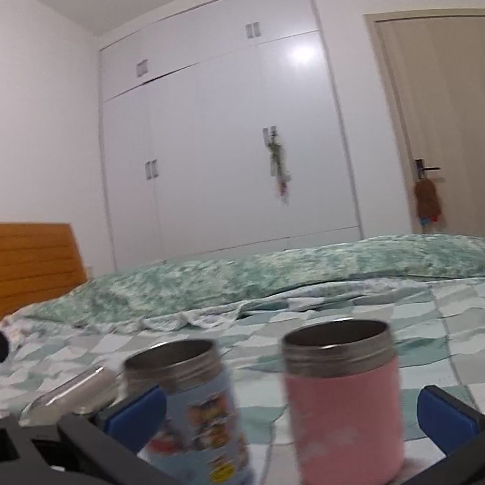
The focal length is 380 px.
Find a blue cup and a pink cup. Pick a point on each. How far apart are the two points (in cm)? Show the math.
Blue cup: pixel (193, 414), depth ≈ 23.9 cm
Pink cup: pixel (346, 405), depth ≈ 22.0 cm
Difference in the image plane ≈ 9.8 cm
Depth difference = 23.9 - 22.0 = 1.9 cm
Total distance = sqrt(difference in the image plane^2 + depth difference^2) = sqrt(9.8^2 + 1.9^2) = 10.0 cm
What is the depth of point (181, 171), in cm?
235.9
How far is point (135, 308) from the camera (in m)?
1.220
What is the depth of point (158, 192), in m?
2.415
